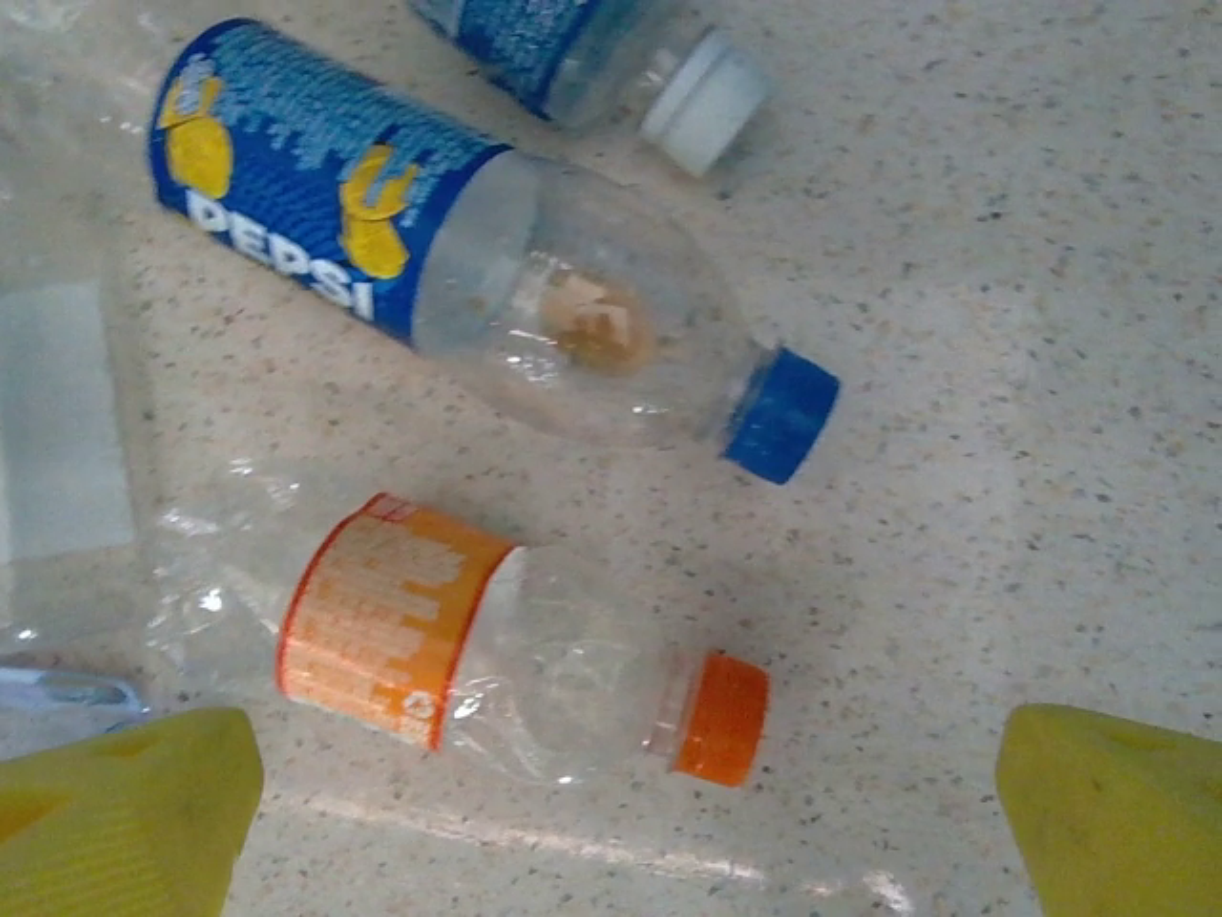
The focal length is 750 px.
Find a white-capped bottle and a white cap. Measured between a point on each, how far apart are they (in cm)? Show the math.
White-capped bottle: pixel (575, 58), depth ≈ 17.5 cm
White cap: pixel (715, 90), depth ≈ 18.4 cm
Difference across the image ≈ 3.4 cm
Depth difference = 18.4 - 17.5 = 0.9 cm
Total distance = sqrt(difference across the image^2 + depth difference^2) = sqrt(3.4^2 + 0.9^2) = 3.5 cm
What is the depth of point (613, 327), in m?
0.168
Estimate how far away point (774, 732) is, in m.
0.213
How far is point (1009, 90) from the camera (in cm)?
20.4
